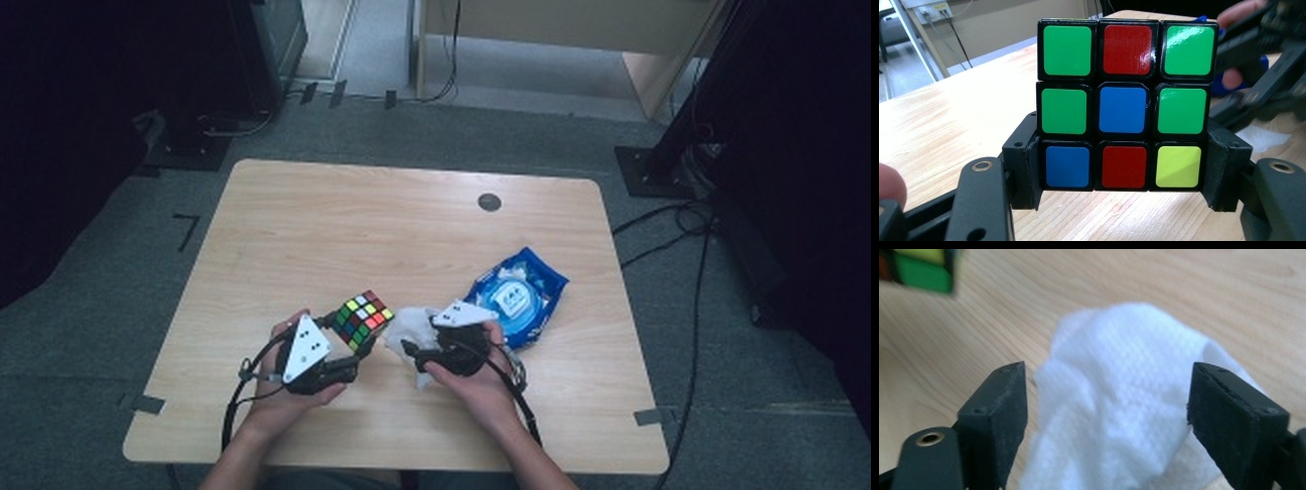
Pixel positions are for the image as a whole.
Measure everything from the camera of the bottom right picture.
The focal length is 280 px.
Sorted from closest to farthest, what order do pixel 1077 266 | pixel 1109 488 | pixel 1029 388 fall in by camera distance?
pixel 1109 488 → pixel 1029 388 → pixel 1077 266

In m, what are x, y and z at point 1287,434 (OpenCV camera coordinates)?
(0.045, 0.015, 0.067)

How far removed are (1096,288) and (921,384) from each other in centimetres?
12.5

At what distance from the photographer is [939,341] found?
17.9 centimetres

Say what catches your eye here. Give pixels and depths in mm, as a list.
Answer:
- wipe (1116, 371): 147 mm

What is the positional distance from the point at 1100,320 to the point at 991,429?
114 millimetres

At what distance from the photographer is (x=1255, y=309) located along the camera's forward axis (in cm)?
16.8

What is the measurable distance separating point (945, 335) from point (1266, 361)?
0.190m

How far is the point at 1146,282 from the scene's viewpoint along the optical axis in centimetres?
19.1

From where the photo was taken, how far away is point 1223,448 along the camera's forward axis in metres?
0.079

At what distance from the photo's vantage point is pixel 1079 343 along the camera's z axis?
0.543 feet

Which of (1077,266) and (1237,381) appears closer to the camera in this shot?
(1237,381)

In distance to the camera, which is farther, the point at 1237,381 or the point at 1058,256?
the point at 1058,256

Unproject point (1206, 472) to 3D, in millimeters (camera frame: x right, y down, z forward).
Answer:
(48, 43, 120)

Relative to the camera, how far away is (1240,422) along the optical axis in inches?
2.81

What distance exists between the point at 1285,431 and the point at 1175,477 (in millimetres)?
63

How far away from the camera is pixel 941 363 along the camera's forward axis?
0.169 m

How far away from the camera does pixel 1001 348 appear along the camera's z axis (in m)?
0.171
